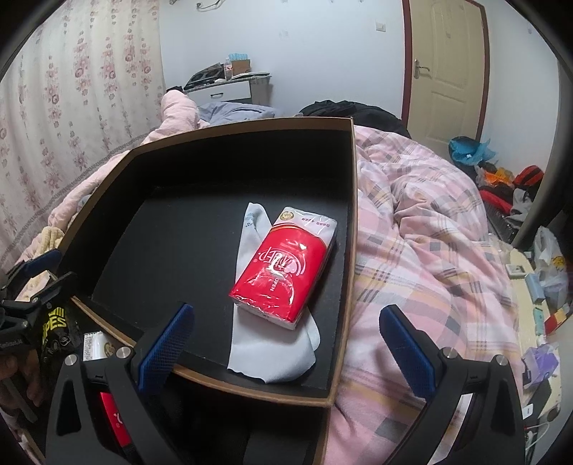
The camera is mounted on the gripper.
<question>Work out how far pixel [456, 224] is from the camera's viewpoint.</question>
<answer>23.1 cm</answer>
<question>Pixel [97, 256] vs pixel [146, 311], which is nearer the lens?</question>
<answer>pixel [146, 311]</answer>
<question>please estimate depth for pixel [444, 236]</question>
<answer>21.9 cm</answer>
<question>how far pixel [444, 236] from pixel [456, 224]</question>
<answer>4.2 cm</answer>
